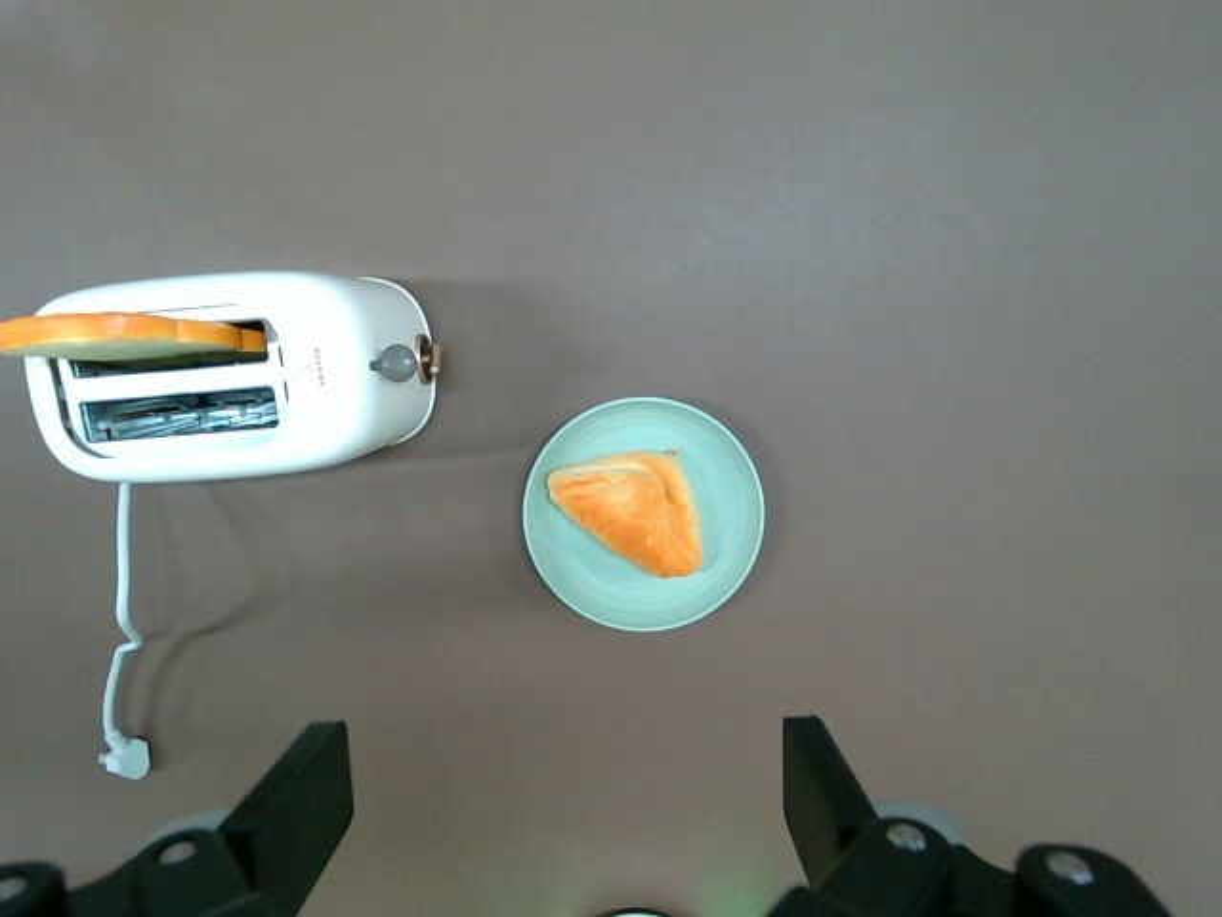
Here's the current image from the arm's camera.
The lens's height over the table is 61.5 cm.
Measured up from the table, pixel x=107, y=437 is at 14.4 cm.
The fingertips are 47.1 cm off the table.
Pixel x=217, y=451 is 15.7 cm above the table.
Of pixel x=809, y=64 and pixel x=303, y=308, pixel x=809, y=64 is lower.
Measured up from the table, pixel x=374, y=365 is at 14.7 cm.
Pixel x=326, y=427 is 16.2 cm above the table.
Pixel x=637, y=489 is 4.3 cm above the table.
